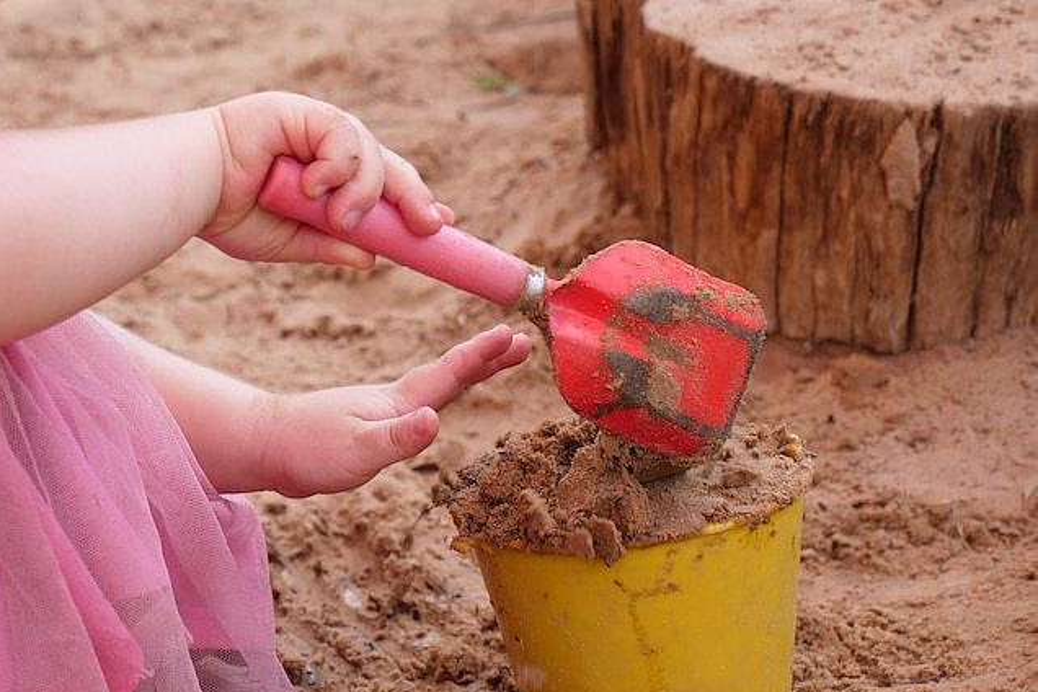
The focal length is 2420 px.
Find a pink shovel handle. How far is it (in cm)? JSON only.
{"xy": [407, 245], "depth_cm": 93.8}
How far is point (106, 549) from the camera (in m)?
0.914
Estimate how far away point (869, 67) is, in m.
1.309
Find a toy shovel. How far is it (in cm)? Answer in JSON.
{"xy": [591, 319], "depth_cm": 93.8}
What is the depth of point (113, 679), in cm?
91.5
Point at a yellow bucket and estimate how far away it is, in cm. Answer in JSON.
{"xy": [658, 673], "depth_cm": 97.3}
